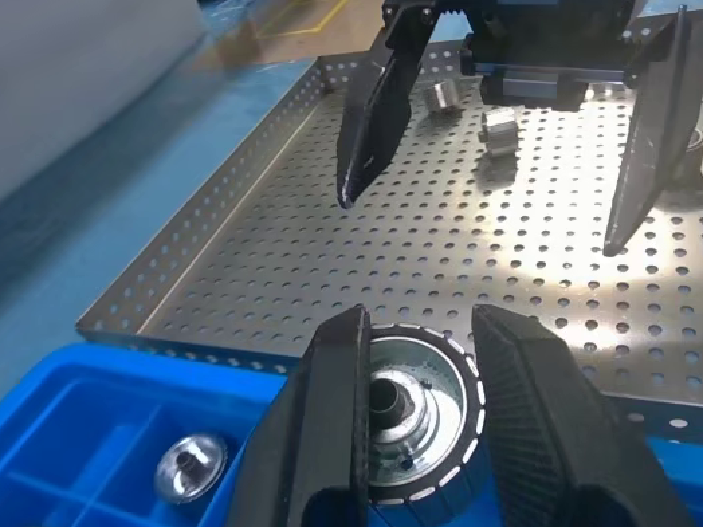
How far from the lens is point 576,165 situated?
378 mm

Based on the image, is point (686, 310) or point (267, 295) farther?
point (267, 295)

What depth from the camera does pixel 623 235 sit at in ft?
0.449

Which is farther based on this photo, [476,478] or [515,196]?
[515,196]

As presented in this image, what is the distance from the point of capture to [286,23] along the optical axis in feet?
2.806

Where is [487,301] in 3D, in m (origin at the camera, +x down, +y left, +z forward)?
(0.022, -0.079, 0.302)

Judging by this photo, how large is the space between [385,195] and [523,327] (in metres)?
0.334

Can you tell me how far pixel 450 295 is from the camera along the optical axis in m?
0.314

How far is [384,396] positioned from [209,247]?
35.4cm

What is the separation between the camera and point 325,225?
15.90 inches

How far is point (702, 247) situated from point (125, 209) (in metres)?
0.470

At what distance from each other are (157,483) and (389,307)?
0.157 metres

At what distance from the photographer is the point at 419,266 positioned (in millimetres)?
340

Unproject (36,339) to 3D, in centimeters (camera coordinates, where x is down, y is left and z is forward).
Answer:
(5.7, 23.2, 38.7)

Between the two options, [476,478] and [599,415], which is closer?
[599,415]

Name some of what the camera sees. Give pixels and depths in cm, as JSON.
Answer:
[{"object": "metal rollers", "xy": [420, 417], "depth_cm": 8.9}]

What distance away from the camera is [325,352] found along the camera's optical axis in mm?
81

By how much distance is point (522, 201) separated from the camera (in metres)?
0.363
